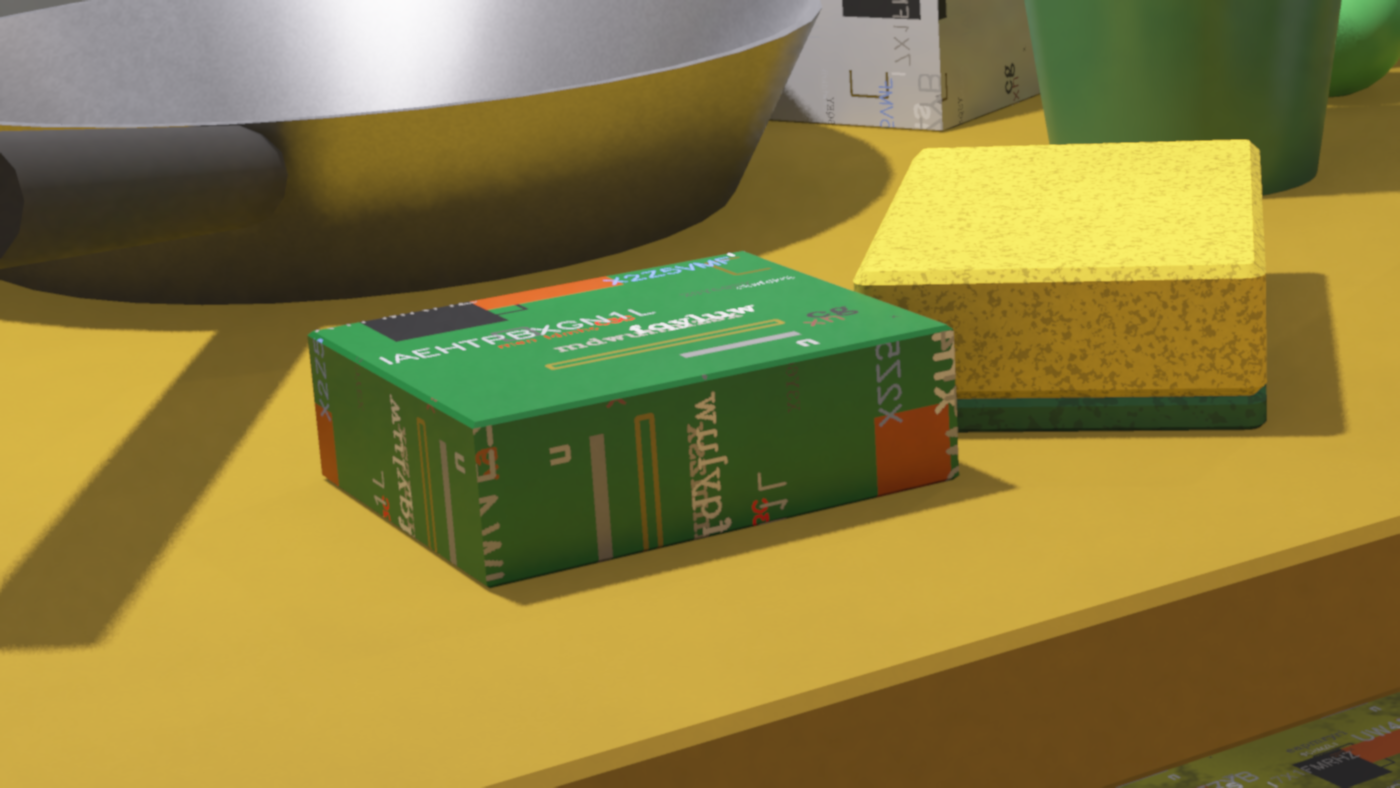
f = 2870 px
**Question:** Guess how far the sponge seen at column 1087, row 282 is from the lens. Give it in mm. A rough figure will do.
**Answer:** 498mm.

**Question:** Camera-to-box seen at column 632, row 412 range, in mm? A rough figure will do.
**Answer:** 452mm.

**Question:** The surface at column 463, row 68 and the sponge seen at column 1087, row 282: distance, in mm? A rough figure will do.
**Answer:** 354mm.

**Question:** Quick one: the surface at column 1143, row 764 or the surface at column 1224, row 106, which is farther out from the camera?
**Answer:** The surface at column 1224, row 106.

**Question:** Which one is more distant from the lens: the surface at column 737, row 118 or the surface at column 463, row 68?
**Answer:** The surface at column 463, row 68.

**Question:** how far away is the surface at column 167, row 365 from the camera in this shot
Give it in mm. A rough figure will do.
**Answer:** 590mm.

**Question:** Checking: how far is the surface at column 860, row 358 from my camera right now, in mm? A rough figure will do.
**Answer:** 470mm.

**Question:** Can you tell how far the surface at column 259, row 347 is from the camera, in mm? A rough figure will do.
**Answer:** 600mm.

